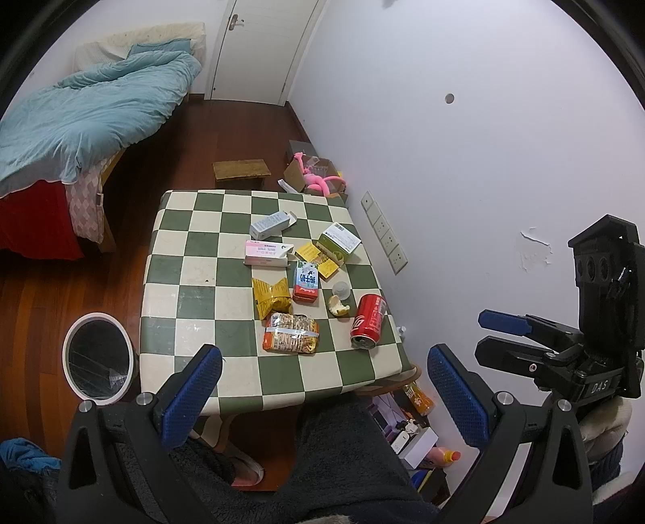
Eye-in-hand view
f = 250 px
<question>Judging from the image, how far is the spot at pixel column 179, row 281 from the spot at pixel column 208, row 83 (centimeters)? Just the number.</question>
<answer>260.0</answer>
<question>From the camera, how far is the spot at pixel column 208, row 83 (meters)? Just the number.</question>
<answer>1.805</answer>
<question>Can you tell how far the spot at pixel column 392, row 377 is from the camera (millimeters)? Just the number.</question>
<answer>558</answer>
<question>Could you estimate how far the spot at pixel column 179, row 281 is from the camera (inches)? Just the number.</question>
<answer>17.9</answer>
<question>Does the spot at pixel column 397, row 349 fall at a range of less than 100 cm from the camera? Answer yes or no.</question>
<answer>yes</answer>
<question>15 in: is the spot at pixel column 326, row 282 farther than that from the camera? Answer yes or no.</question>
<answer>yes</answer>
